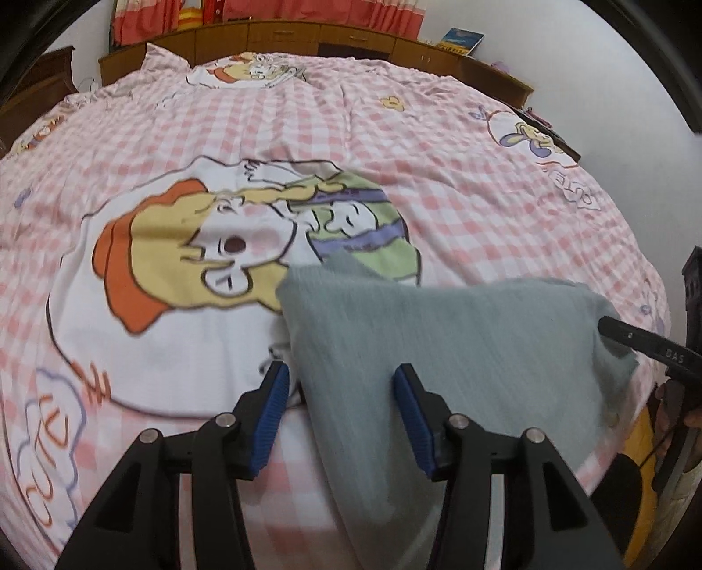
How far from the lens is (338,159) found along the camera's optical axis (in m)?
0.270

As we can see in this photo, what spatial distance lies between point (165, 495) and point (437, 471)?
7.8cm

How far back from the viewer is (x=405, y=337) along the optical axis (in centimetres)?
13.2

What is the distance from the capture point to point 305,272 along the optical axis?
0.142 m

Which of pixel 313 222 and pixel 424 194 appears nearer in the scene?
pixel 313 222

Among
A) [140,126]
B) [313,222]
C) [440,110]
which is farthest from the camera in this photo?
[440,110]

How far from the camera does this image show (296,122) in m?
0.301

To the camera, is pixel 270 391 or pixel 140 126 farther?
pixel 140 126

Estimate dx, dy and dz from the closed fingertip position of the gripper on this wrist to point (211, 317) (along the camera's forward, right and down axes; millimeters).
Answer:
(12, -74, -24)

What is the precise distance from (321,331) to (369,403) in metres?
0.040

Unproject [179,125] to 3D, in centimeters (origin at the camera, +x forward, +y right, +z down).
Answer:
(27.7, -23.1, -25.3)

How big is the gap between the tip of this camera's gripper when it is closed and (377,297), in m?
0.041

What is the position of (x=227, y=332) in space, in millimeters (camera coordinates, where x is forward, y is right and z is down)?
(140, -62, 18)

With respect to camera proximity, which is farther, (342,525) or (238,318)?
(238,318)

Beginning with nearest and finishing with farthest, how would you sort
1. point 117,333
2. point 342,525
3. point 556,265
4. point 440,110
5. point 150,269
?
point 342,525
point 117,333
point 150,269
point 556,265
point 440,110

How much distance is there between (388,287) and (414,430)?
3.07 inches

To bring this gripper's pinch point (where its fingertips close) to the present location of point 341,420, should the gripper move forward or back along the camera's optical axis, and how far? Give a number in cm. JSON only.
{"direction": "back", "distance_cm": 2.3}

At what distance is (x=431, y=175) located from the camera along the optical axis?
277mm

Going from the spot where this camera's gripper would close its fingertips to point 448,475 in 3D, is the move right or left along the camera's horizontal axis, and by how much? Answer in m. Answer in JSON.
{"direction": "right", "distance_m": 0.033}

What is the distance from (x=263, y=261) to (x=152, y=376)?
10.1 cm

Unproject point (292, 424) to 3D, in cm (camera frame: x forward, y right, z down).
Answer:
(11.8, -2.2, 6.0)

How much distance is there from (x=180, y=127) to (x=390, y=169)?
0.299m

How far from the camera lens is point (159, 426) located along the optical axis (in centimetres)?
10.2

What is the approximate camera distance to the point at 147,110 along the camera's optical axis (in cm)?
30.1

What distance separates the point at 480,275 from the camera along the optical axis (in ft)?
0.687

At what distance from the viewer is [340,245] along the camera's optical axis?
19.6cm

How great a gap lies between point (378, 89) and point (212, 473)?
2.004 feet
